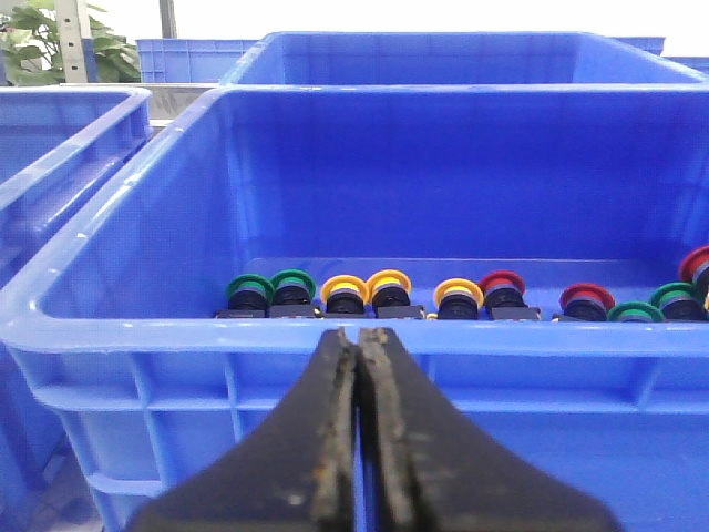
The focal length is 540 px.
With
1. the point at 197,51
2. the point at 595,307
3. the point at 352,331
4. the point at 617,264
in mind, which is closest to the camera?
the point at 352,331

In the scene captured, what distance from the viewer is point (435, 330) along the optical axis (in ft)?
0.573

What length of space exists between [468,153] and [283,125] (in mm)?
157

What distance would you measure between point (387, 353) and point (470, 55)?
70.6 cm

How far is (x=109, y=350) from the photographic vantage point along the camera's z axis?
170 millimetres

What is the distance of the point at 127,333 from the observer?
6.86 inches

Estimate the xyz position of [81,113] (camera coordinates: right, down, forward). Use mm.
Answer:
(-226, -106, 453)

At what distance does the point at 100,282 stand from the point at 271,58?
0.500 metres

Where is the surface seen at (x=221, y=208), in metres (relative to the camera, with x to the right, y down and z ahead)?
(-0.105, -0.025, 0.426)

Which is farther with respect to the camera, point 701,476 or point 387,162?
point 387,162

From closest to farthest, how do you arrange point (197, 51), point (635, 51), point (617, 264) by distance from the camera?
point (617, 264), point (635, 51), point (197, 51)

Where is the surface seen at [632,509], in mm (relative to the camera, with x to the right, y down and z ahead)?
(111, 107, 219)

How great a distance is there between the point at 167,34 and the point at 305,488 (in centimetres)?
212.5

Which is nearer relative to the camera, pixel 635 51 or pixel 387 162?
pixel 387 162

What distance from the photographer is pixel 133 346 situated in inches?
6.68

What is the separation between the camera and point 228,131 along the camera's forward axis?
440mm

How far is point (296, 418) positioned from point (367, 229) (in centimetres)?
41.9

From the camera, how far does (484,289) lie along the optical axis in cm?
43.6

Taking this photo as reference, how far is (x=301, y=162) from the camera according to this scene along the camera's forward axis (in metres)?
0.466

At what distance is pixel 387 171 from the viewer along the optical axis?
1.538ft

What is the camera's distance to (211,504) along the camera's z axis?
0.057 meters

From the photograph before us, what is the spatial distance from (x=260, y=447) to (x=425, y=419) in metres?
0.024

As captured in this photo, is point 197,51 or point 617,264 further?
point 197,51
